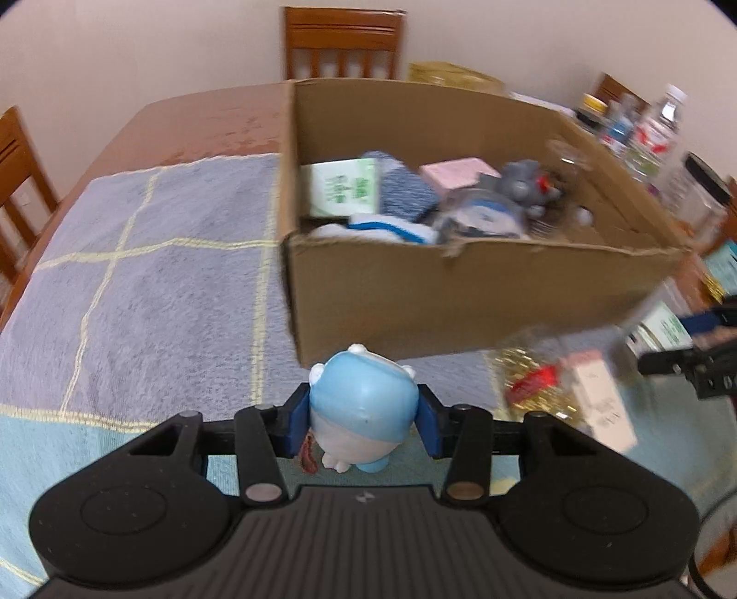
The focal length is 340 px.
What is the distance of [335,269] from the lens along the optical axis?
133 millimetres

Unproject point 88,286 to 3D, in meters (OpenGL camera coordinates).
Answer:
(-0.233, 0.019, -0.220)

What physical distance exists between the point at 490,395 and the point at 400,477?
0.261 ft

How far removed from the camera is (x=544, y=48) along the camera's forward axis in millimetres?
889

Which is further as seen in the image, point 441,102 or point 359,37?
point 359,37

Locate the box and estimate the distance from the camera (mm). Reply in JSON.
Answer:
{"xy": [460, 295], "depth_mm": 156}

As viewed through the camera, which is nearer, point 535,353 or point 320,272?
point 320,272

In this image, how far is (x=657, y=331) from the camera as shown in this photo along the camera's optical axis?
182 mm

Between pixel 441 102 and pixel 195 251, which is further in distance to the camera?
pixel 441 102

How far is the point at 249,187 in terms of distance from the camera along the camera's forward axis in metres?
0.31

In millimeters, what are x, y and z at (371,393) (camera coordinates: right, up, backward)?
(2, -30, -122)

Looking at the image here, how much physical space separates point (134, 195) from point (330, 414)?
33.3 cm

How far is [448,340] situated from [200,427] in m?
0.15

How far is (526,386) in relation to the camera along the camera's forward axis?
180 millimetres

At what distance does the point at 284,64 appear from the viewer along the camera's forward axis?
2.815ft

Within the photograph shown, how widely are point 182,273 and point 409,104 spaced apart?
24.5cm

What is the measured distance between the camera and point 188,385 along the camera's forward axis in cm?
18.8

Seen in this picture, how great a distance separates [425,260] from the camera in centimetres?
13.2
